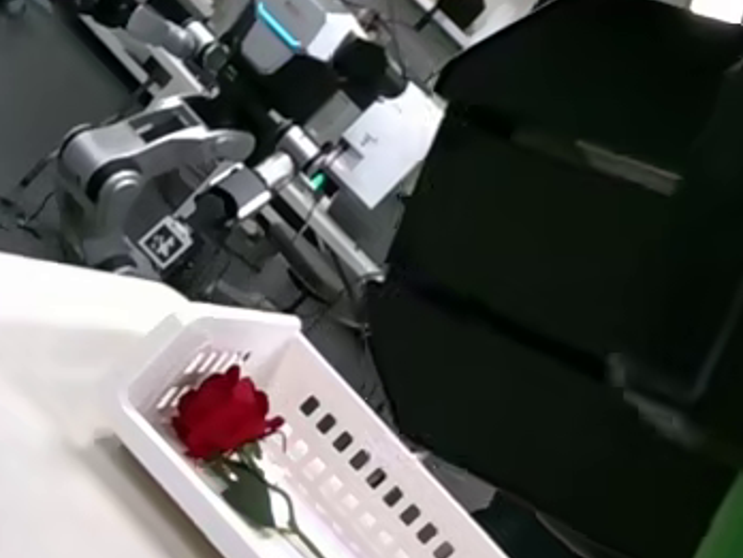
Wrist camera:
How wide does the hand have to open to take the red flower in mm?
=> 79 millimetres
